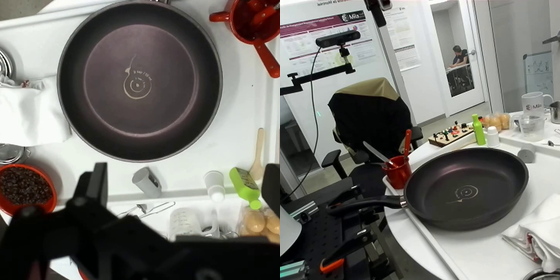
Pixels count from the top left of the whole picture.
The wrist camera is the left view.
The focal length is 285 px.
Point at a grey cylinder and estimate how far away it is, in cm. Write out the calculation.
Pixel: (148, 182)
Edge pixels: (137, 170), (159, 197)
Span in pixels = sqrt((159 - 137)^2 + (197 - 170)^2) = 35 px
Physical span: about 7.9 cm
Depth = focal length * physical span / span in pixels = 285 * 7.9 / 35 = 64.3 cm
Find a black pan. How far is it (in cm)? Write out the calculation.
Pixel: (139, 78)
Edge pixels: (58, 81), (221, 81)
Span in pixels = 221 - 58 = 163 px
Physical span: about 30.8 cm
Depth = focal length * physical span / span in pixels = 285 * 30.8 / 163 = 53.9 cm
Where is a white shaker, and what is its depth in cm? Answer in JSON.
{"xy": [213, 184], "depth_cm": 61.9}
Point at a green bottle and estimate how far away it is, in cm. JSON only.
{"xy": [244, 184], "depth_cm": 57.4}
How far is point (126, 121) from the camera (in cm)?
62.3
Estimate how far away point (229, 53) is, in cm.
54.8
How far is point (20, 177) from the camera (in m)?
0.694
